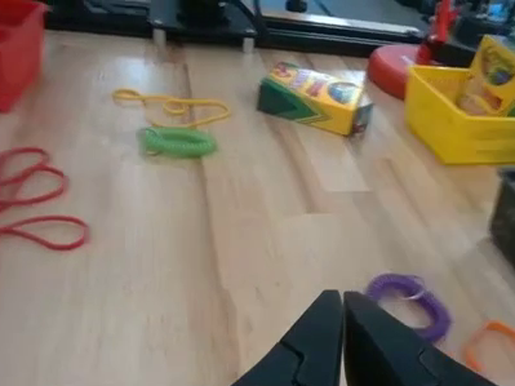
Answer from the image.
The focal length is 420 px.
Input: depth from camera for the box located at (x=306, y=97)
Roughly is fine. Answer in a sentence.
Output: The depth is 40 cm.
Input: Longest visible extent of the box located at (x=306, y=97)? Roughly is fine. Tell me briefly.
Output: Somewhere around 11 cm.
Input: Which is farther from the spot the photo was taken from, the purple coil located at (x=404, y=283) or the yellow bin located at (x=470, y=140)? Answer in a sentence.
Output: The yellow bin is further.
